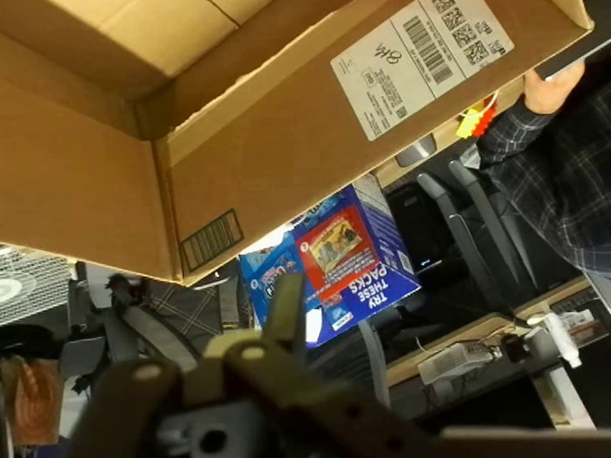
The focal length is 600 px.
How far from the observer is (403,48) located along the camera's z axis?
0.544 meters

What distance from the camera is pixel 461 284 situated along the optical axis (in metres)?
2.870

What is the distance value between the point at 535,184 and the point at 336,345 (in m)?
0.970

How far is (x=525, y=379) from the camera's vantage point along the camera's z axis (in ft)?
9.550

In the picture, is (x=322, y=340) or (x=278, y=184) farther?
(x=322, y=340)

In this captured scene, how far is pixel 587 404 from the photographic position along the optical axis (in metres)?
2.612

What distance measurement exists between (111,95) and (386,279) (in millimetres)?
490

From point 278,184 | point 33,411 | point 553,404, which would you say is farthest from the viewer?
point 553,404

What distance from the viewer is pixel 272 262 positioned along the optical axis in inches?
38.11

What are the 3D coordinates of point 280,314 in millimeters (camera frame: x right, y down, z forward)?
(-6, 19, 137)

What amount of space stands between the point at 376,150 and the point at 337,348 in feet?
4.730

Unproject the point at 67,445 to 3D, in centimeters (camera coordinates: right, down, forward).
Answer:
(-3.6, 3.3, 9.5)

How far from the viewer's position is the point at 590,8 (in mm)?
787

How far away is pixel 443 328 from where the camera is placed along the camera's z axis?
2.105m

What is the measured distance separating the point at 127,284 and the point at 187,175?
1.004m

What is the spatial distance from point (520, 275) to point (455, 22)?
229.8 centimetres

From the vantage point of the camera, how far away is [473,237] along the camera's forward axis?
111.23 inches

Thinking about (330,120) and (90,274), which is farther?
(90,274)

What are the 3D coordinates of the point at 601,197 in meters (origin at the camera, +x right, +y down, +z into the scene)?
(0.543, -0.057, 1.070)

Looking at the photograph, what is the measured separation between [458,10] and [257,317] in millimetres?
568

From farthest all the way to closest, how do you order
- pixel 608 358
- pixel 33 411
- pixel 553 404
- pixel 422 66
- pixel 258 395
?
pixel 553 404
pixel 608 358
pixel 33 411
pixel 422 66
pixel 258 395

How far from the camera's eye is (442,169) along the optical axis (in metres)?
2.832

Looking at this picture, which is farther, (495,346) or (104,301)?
(495,346)
